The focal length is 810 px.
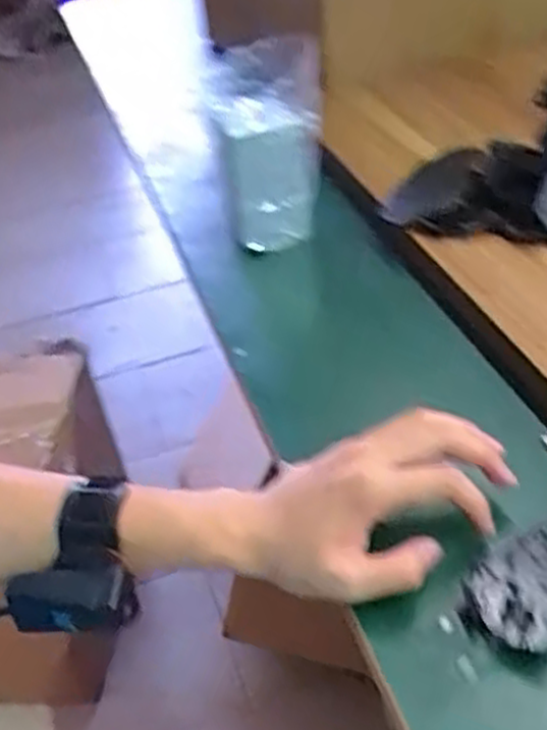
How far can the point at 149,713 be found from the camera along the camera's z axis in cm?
119.4

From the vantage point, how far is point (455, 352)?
57.9 cm

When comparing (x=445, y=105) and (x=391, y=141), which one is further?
(x=445, y=105)

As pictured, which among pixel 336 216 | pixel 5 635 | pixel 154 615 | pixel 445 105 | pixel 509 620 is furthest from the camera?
pixel 154 615

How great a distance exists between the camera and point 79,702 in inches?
47.32

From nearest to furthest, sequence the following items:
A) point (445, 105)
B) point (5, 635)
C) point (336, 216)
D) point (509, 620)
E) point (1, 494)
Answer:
point (509, 620)
point (1, 494)
point (336, 216)
point (445, 105)
point (5, 635)

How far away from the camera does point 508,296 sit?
23.12 inches

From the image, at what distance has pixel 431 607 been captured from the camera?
1.415 ft

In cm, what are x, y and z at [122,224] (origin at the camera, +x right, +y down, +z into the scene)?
(-42.7, -39.6, 233.9)

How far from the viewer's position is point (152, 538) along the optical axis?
46.9 centimetres

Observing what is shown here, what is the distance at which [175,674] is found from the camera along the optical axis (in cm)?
122.1

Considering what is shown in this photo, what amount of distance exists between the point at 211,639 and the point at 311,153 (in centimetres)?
81.9

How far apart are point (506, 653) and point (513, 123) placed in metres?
0.577

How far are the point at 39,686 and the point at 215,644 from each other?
0.863 ft

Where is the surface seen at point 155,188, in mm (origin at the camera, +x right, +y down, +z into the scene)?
(-122, -182, 855)

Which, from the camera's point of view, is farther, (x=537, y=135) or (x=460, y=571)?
(x=537, y=135)

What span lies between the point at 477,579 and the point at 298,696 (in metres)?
0.768

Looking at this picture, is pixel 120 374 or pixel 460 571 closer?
pixel 460 571

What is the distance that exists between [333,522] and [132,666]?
3.047 ft

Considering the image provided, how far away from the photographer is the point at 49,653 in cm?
111.6

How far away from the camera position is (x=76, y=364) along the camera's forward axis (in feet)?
4.023

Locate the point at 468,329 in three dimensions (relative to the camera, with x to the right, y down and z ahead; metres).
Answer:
(0.143, -0.026, 0.595)

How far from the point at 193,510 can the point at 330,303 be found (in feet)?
0.836
